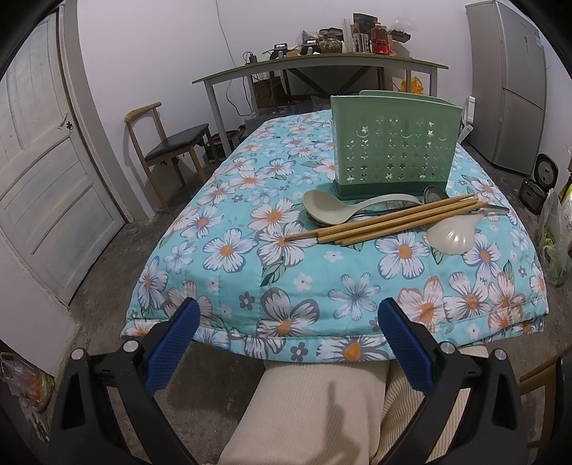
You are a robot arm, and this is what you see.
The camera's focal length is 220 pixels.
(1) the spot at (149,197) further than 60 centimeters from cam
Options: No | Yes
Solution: Yes
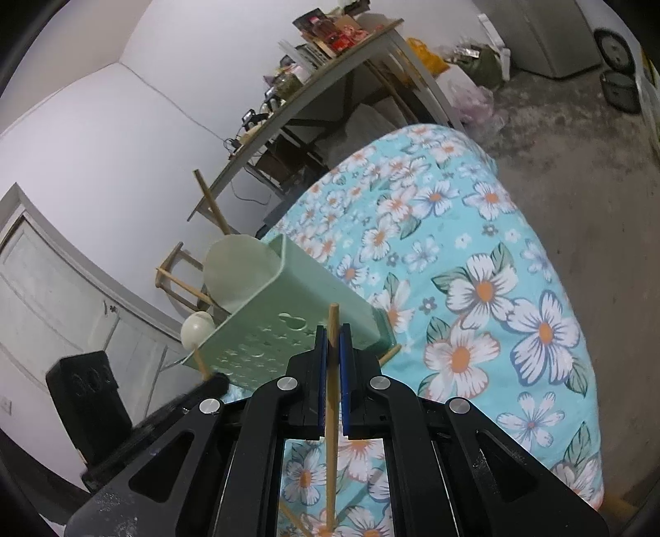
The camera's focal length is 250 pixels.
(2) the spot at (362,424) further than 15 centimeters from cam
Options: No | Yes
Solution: No
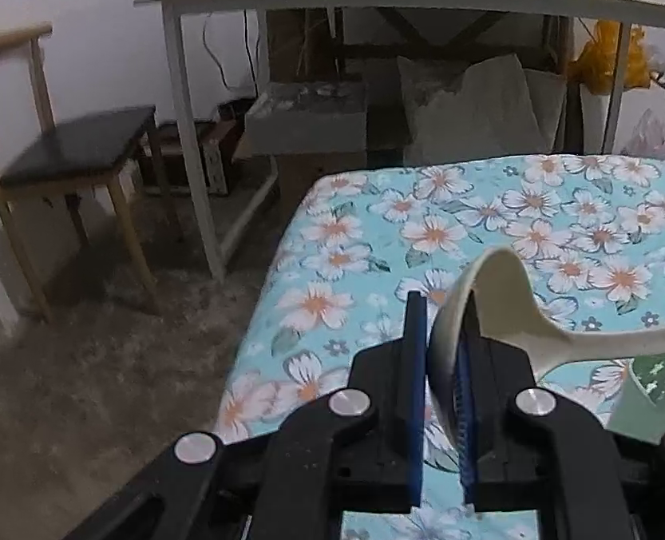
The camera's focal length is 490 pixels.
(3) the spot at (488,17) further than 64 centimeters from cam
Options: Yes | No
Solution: Yes
